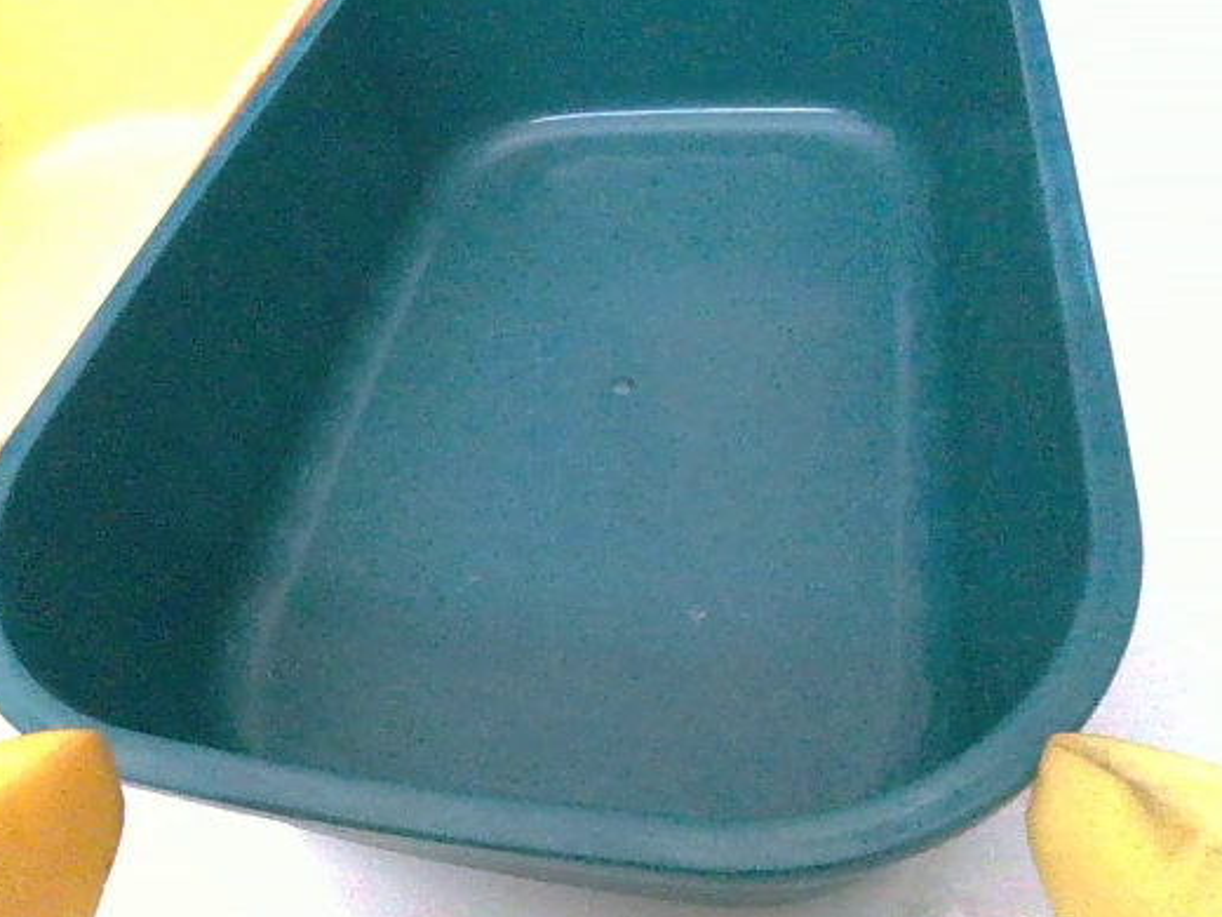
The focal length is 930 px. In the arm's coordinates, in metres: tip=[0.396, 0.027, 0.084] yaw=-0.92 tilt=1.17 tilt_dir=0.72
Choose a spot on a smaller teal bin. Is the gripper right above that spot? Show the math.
Smaller teal bin: at (579, 469)
Where the gripper would land: (580, 795)
Offset right in the image ≈ -0.009 m
Offset up in the image ≈ 0.094 m
Image right, in the arm's axes = (cos(yaw), sin(yaw)) = (cos(-0.92), sin(-0.92)) = (0.606, -0.796)
Image up, in the arm's axes = (-sin(yaw), cos(yaw)) = (0.796, 0.606)
Move = offset right × image right + offset up × image up = -0.009 × (0.606, -0.796) + 0.094 × (0.796, 0.606) = (0.069, 0.064) m
Goal = tip + move = (0.396, 0.027) + (0.069, 0.064) = (0.465, 0.091) m
Distance to move = √(0.069² + 0.064²) = 0.094 m
Lined up (within 0.02 m)? 0.094 ≥ 0.02, so no
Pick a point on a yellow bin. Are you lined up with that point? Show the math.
Yellow bin: at (15, 116)
Where the gripper would land: (580, 795)
Offset right in the image ≈ -0.207 m
Offset up in the image ≈ 0.260 m
Image right, in the arm's axes = (cos(yaw), sin(yaw)) = (cos(-0.92), sin(-0.92)) = (0.606, -0.796)
Image up, in the arm's axes = (-sin(yaw), cos(yaw)) = (0.796, 0.606)
Move = offset right × image right + offset up × image up = -0.207 × (0.606, -0.796) + 0.260 × (0.796, 0.606) = (0.082, 0.322) m
Goal = tip + move = (0.396, 0.027) + (0.082, 0.322) = (0.478, 0.349) m
Distance to move = √(0.082² + 0.322²) = 0.332 m
Lined up (within 0.02 m)? 0.332 ≥ 0.02, so no
